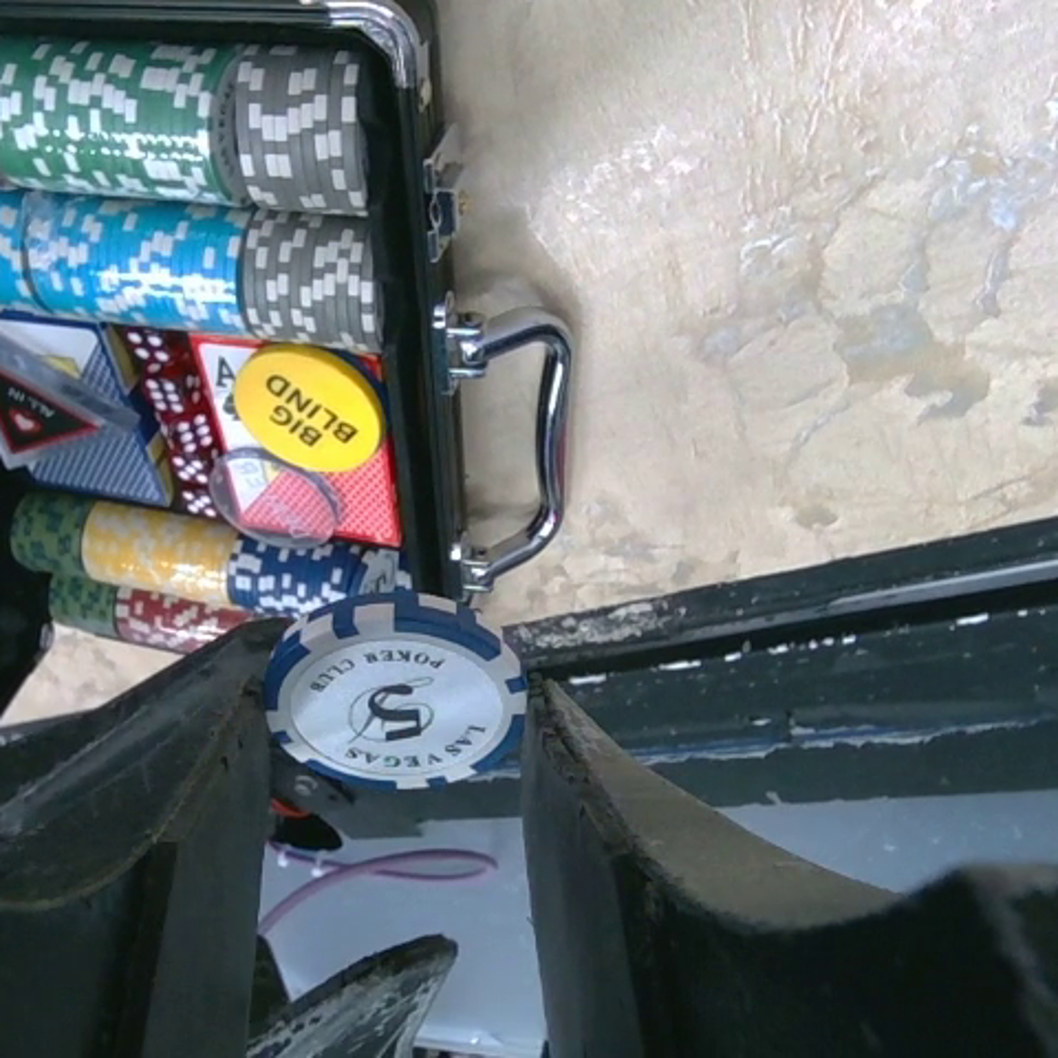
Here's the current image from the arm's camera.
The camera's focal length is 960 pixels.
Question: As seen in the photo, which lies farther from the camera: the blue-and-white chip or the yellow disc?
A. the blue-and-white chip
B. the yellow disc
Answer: B

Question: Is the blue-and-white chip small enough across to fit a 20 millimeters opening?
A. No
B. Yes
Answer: A

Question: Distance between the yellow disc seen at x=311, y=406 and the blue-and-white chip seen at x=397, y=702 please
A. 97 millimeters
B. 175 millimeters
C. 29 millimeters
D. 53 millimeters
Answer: B

